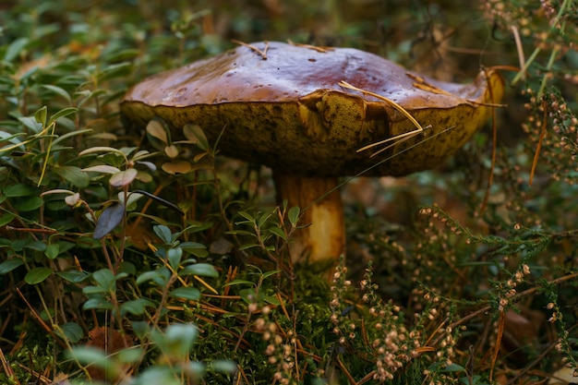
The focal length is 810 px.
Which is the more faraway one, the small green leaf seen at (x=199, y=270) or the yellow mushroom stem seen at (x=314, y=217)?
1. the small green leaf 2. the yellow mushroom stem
2

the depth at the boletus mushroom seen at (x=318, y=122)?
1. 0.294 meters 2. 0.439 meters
1

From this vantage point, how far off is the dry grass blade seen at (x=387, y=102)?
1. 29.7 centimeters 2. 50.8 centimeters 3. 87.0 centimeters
1

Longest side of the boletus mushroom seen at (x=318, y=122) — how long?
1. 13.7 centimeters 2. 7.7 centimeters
1

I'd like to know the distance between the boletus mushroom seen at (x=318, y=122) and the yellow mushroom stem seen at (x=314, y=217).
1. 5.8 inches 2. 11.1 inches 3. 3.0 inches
3

